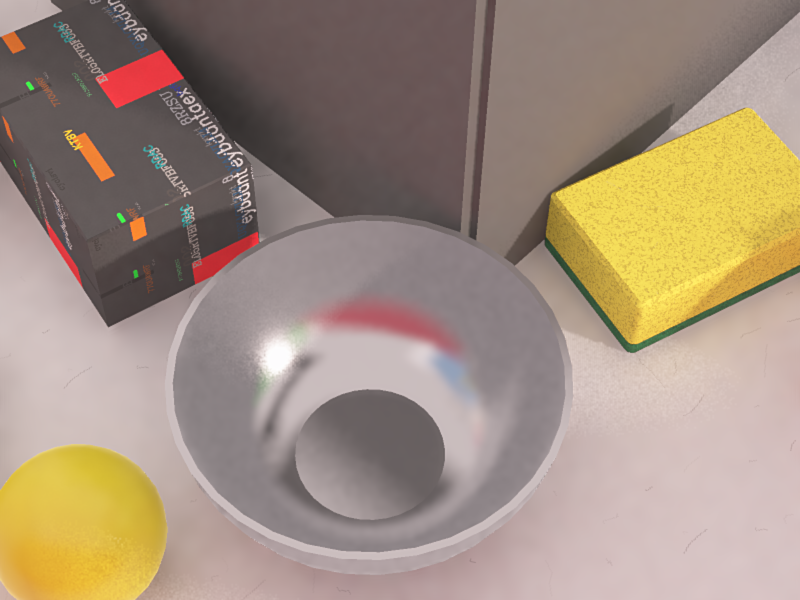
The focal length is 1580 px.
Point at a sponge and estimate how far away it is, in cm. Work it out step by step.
Pixel: (681, 228)
Opposite edges: (647, 151), (723, 308)
Apparent size = sqrt((723 - 647)^2 + (308 - 151)^2) = 174 px
Physical size ≈ 7.8 cm
Distance from the camera = focal length * physical size / apparent size = 1580 * 7.8 / 174 = 70.8 cm
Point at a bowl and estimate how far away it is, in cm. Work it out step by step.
Pixel: (369, 392)
Opposite edges: (199, 293), (535, 489)
Apparent size = sqrt((535 - 199)^2 + (489 - 293)^2) = 389 px
Physical size ≈ 15.6 cm
Distance from the camera = focal length * physical size / apparent size = 1580 * 15.6 / 389 = 63.4 cm
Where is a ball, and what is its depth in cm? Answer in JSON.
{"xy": [80, 526], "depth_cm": 56.8}
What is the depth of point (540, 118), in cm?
64.2
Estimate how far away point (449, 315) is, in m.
0.667
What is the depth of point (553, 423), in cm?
61.2
